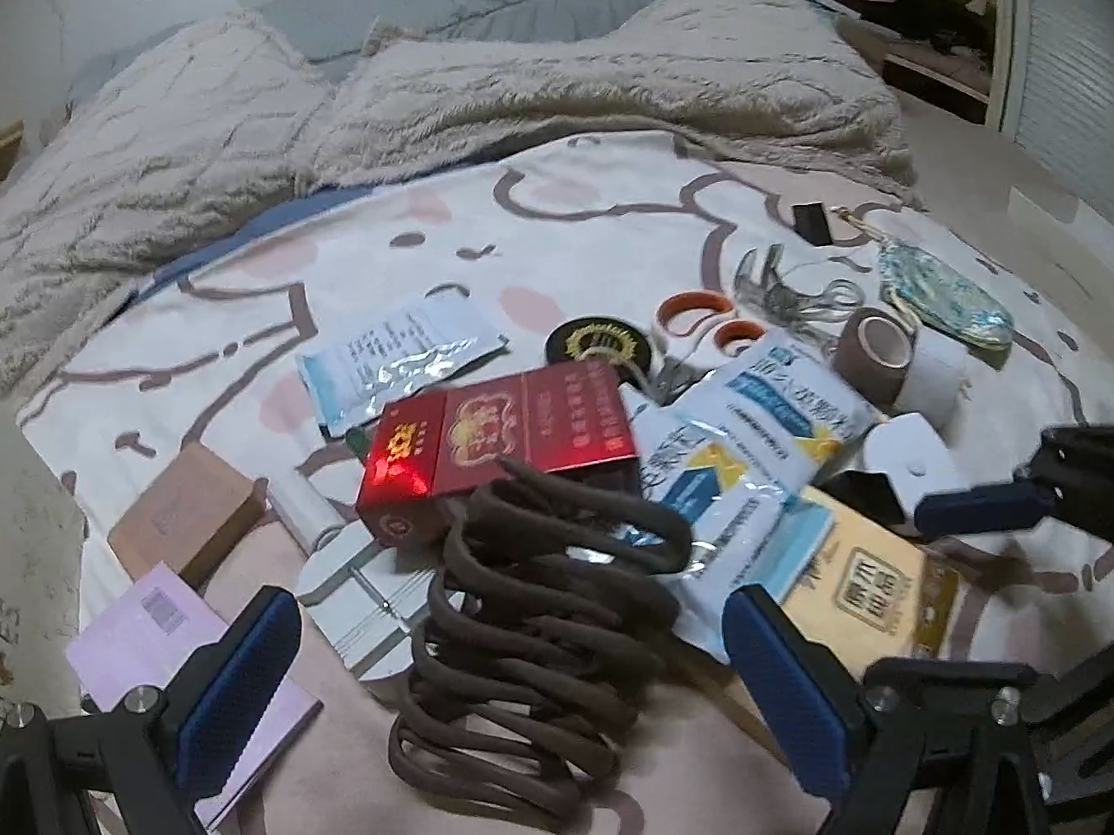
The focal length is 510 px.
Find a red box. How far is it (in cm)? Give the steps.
Position in the image: (560, 418)
Edge pixels: (362, 483), (626, 418)
Size in the image = sqrt((626 - 362)^2 + (483 - 418)^2) = 272 px
Actual size ≈ 8.7 cm
Distance from the camera = focal length * actual size / size in the image = 510 * 8.7 / 272 = 16.3 cm
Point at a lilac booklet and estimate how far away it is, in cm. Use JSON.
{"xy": [143, 637], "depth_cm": 14.6}
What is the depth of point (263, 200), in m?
0.46
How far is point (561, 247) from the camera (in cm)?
30.7
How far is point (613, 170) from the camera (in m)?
0.36
